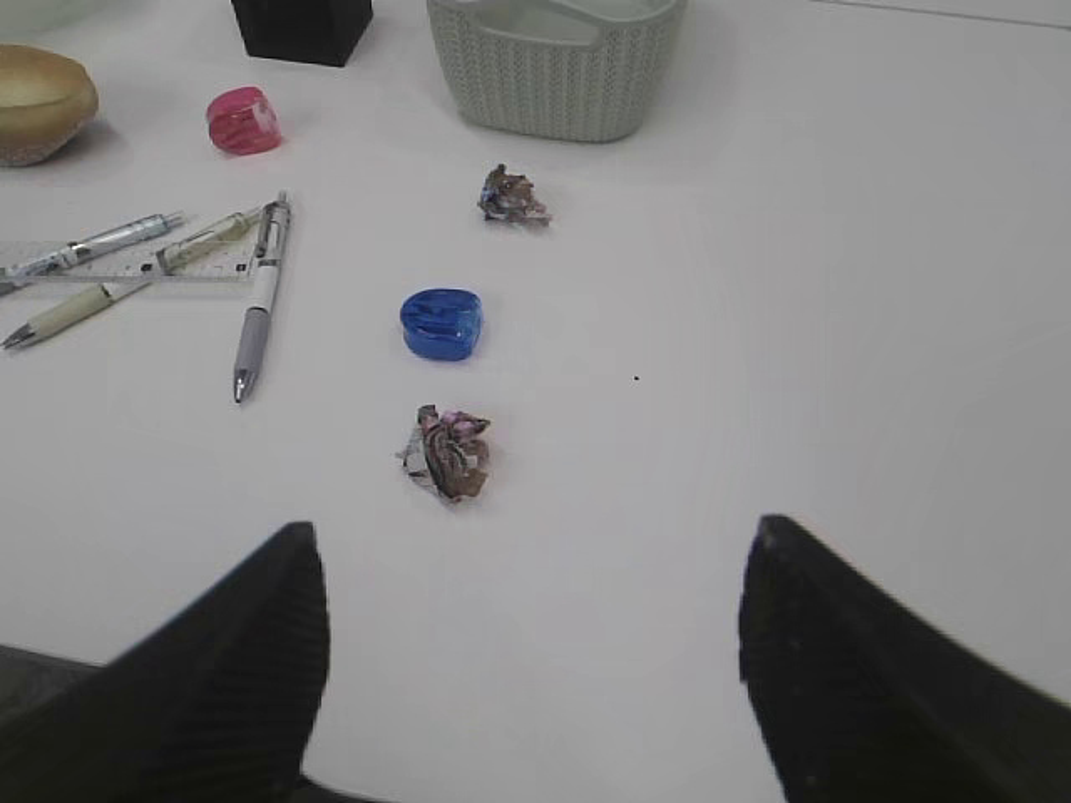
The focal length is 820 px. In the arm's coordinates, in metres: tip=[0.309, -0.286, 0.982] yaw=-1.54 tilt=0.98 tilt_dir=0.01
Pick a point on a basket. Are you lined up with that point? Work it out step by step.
Basket: at (541, 67)
Going straight down, the gripper lands at: (511, 751)
Gap right in the image ≈ 0.019 m
Gap up in the image ≈ 0.358 m
Image right, in the arm's axes = (cos(yaw), sin(yaw)) = (cos(-1.54), sin(-1.54)) = (0.031, -1.000)
Image up, in the arm's axes = (-sin(yaw), cos(yaw)) = (1.000, 0.031)
Move = gap right * image right + gap up * image up = 0.019 * (0.031, -1.000) + 0.358 * (1.000, 0.031) = (0.359, -0.008) m
Target = tip + move = (0.309, -0.286) + (0.359, -0.008) = (0.668, -0.294) m
Length of the move = sqrt(0.359^2 + (-0.008)^2) = 0.359 m
Lined up (within 0.02 m)? 0.359 >= 0.02, so no
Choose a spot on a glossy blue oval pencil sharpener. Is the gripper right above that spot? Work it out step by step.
Glossy blue oval pencil sharpener: at (440, 318)
Going straight down, the gripper lands at: (511, 751)
Gap right in the image ≈ -0.035 m
Gap up in the image ≈ 0.201 m
Image right, in the arm's axes = (cos(yaw), sin(yaw)) = (cos(-1.54), sin(-1.54)) = (0.031, -1.000)
Image up, in the arm's axes = (-sin(yaw), cos(yaw)) = (1.000, 0.031)
Move = gap right * image right + gap up * image up = -0.035 * (0.031, -1.000) + 0.201 * (1.000, 0.031) = (0.200, 0.041) m
Target = tip + move = (0.309, -0.286) + (0.200, 0.041) = (0.509, -0.245) m
Length of the move = sqrt(0.200^2 + 0.041^2) = 0.204 m
Lined up (within 0.02 m)? 0.204 >= 0.02, so no
